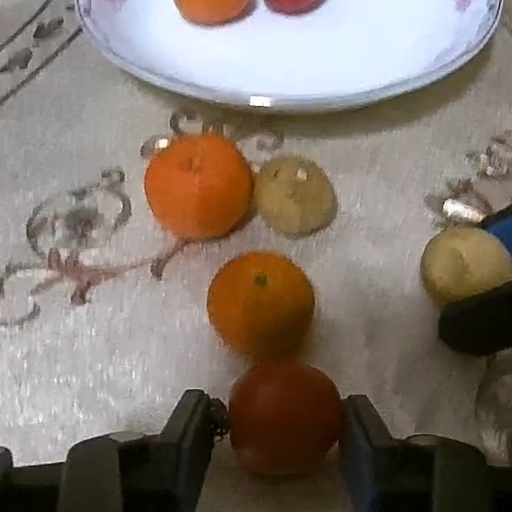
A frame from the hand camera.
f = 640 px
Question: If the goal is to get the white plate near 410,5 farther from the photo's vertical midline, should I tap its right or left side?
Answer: Left

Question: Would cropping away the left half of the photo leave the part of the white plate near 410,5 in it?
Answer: Yes

